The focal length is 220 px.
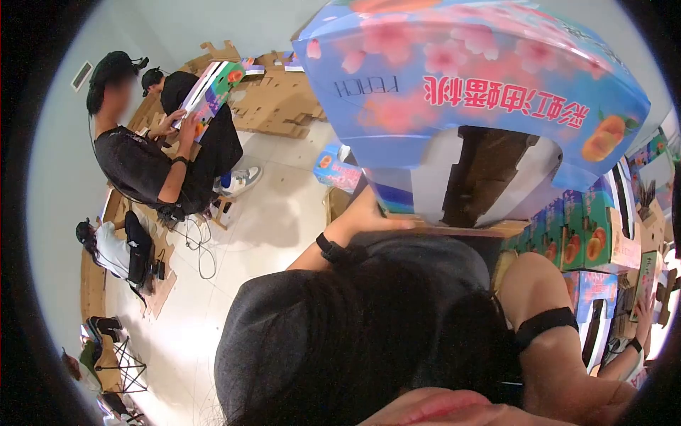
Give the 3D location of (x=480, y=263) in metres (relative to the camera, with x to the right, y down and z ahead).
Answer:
(0.263, 0.113, 0.404)

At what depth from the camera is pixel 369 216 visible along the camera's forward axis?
36.9 centimetres

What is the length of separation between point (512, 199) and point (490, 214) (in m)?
0.061

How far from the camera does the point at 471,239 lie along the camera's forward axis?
1.417 ft

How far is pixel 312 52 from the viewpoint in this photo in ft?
0.298

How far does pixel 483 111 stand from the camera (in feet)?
0.343

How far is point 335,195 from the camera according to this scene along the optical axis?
1.754 feet

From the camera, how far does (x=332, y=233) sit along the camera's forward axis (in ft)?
1.300

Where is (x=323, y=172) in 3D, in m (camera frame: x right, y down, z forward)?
(-0.126, -0.139, 0.788)

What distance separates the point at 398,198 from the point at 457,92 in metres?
0.186

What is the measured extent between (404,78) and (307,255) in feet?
1.128

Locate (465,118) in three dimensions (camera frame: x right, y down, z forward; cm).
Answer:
(6.7, -5.7, 11.3)

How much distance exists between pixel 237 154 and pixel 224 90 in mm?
388

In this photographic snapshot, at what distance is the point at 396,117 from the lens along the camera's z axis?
12.9cm

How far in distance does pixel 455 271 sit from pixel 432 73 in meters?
0.388

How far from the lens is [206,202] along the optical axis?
834 mm

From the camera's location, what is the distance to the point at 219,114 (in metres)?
0.784

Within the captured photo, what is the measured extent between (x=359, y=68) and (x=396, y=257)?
1.143 feet
